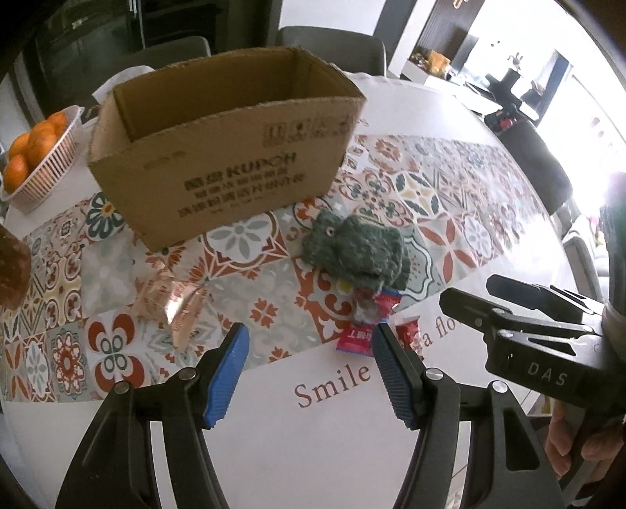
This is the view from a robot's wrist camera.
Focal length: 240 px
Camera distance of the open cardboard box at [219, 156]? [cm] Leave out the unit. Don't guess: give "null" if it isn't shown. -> 16.4
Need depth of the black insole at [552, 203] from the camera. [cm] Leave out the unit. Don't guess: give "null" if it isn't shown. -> null
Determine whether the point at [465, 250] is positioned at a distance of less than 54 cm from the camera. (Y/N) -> Y.
